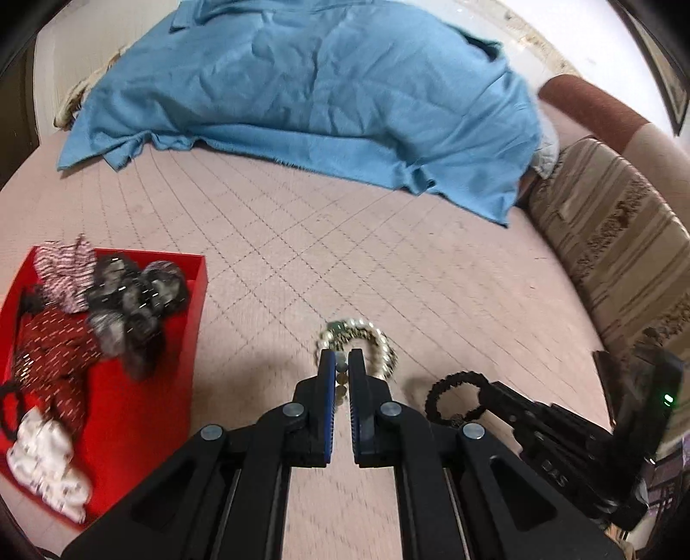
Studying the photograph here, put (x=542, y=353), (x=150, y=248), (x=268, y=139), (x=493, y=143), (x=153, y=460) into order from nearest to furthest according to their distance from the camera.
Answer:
(x=153, y=460)
(x=150, y=248)
(x=542, y=353)
(x=268, y=139)
(x=493, y=143)

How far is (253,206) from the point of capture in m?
0.301

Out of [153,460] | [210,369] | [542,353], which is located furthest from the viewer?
[542,353]

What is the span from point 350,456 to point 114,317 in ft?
0.662

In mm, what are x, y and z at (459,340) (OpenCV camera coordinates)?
(129, 56, 268)

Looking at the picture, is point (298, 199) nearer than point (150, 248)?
No

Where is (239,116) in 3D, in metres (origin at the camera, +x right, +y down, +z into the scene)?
(-0.171, -0.287, 0.347)

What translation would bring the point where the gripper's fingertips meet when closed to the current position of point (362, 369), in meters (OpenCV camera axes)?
(0.008, -0.002, -0.026)

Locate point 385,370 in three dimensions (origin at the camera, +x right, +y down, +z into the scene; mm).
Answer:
(36, 69, 216)

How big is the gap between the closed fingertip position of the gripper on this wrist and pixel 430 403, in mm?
107

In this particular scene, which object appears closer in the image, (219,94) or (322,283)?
(322,283)

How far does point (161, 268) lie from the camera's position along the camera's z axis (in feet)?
0.552

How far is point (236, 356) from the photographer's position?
0.638 ft

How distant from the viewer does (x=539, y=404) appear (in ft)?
0.502

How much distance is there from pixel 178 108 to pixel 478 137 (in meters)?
0.567

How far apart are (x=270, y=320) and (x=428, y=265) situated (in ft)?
0.680

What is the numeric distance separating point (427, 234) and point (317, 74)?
0.310m

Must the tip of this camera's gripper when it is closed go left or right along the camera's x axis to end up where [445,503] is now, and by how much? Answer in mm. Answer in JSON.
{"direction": "right", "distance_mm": 23}

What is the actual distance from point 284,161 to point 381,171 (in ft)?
0.558

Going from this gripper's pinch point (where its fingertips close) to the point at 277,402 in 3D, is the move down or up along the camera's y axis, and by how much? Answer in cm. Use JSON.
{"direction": "down", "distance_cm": 5.1}

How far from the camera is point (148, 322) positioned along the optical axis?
0.139 m

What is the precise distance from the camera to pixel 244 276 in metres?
0.240

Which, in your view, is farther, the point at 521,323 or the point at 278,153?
the point at 278,153

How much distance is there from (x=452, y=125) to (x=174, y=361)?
544 mm

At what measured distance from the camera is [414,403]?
0.692 ft

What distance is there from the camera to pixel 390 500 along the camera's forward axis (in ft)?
0.496

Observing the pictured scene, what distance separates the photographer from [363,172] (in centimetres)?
41.8
